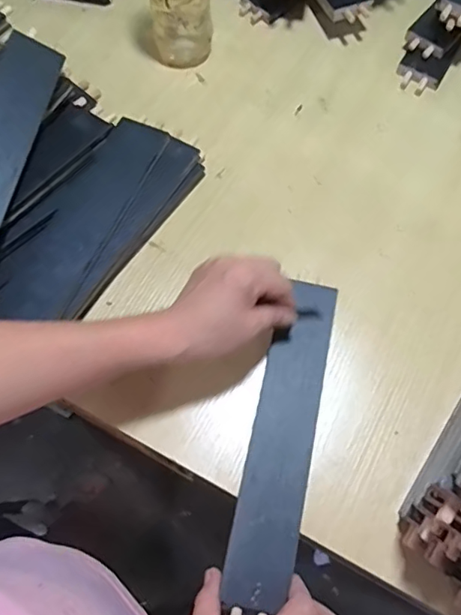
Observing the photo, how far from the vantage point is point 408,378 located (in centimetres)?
50.0

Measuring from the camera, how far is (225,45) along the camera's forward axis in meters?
0.694

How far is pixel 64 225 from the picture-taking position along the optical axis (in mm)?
525

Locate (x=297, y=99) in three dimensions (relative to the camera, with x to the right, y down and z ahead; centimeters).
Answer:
(8.3, -25.5, 64.3)

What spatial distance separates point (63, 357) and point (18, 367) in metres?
0.029

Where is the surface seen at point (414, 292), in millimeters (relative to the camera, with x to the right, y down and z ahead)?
(190, -15, 535)

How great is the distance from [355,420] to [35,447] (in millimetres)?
1028

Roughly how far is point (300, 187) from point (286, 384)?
23.5 cm

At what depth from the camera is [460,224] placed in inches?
22.27

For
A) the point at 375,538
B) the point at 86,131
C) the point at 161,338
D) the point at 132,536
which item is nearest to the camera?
the point at 161,338

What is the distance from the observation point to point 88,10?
696 millimetres

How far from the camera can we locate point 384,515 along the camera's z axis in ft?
1.481

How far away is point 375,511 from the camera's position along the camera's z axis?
0.453m

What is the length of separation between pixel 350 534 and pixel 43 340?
0.298 meters

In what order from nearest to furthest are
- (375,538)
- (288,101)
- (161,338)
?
1. (161,338)
2. (375,538)
3. (288,101)

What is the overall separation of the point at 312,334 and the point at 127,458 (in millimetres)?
939

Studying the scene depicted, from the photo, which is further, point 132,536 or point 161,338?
point 132,536

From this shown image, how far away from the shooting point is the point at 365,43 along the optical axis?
68.4cm

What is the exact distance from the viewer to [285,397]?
0.468 meters

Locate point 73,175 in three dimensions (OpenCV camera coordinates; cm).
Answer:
(-15.7, -13.3, 54.2)

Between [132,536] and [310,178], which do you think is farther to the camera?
[132,536]

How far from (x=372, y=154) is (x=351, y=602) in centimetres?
102.4

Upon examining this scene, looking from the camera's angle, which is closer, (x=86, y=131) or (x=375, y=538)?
(x=375, y=538)
